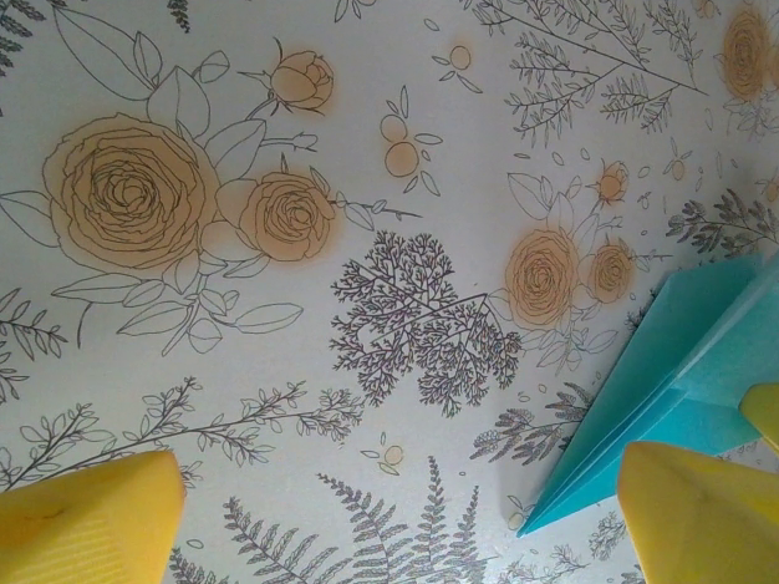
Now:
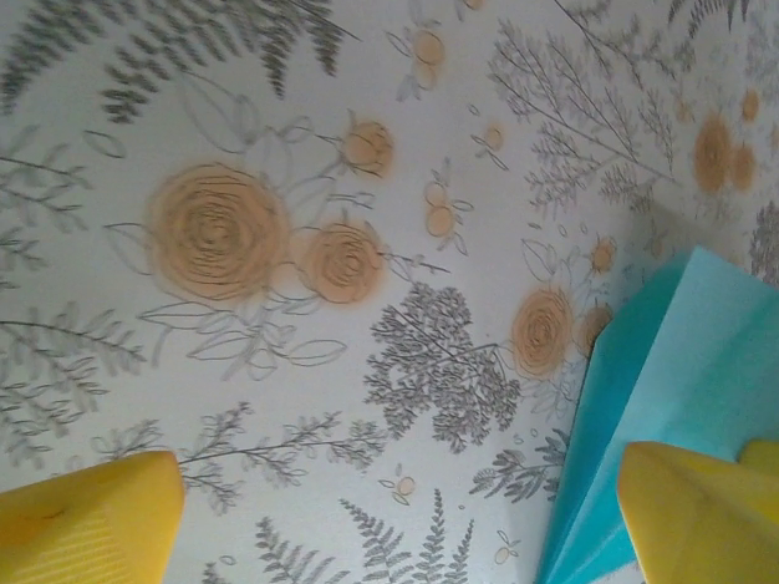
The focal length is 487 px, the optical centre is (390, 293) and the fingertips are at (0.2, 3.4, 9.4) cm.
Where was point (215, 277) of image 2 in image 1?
[136, 243]
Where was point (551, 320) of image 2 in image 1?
[553, 262]
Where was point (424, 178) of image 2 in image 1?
[378, 111]
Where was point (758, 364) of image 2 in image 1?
out of view
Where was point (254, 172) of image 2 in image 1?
[166, 121]
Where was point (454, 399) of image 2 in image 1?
[441, 357]
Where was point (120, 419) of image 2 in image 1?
[47, 405]
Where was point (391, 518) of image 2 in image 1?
[379, 490]
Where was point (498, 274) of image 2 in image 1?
[481, 215]
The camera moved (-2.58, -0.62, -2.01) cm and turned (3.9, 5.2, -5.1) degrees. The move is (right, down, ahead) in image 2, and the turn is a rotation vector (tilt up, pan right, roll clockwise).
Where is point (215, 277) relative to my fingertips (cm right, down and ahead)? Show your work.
Same point in image 1: (136, 243)
Lens distortion: small
Without the rotation = (136, 243) rotated by (-3.9, -5.2, 5.1) degrees = (83, 249)
Disparity in x = 83 - 215 = -132 px
Pixels from centre = 83 - 390 = -307 px
Depth = (focal length × move right - pixels from centre × move ahead) / disparity = (487 × (-2.58) - (-307) × (-2.01)) / (-132) = (-1256.46 - 617.07) / (-132) = -1873.53 / (-132) = 14.2 cm
Right of the camera = (x - centre x) × depth / focal length = (215 - 390) × 14.2 / 487 = -5.1 cm
Down from the camera = (y - centre y) × depth / focal length = (277 - 293) × 14.2 / 487 = -0.5 cm
Offset = (right, down, depth) - fingertips = (-5.1, -0.5, 14.2) - (0.2, 3.4, 9.4) = (-5.3, -3.9, 4.8) cm
Between the fingers? no
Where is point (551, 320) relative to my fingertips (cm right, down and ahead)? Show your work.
Same point in image 1: (553, 262)
Lens distortion: small
Without the rotation = (553, 262) rotated by (-3.9, -5.2, 5.1) degrees = (506, 308)
Disparity in x = 506 - 551 = -45 px
Pixels from centre = 506 - 390 = 116 px
Depth = (focal length × move right - pixels from centre × move ahead) / disparity = (487 × (-2.58) - 116 × (-2.01)) / (-45) = (-1256.46 - (-233.16)) / (-45) = -1023.3 / (-45) = 22.7 cm
Right of the camera = (x - centre x) × depth / focal length = (551 - 390) × 22.7 / 487 = 7.5 cm
Down from the camera = (y - centre y) × depth / focal length = (320 - 293) × 22.7 / 487 = 1.3 cm
Offset = (right, down, depth) - fingertips = (7.5, 1.3, 22.7) - (0.2, 3.4, 9.4) = (7.3, -2.1, 13.3) cm
Between the fingers? no
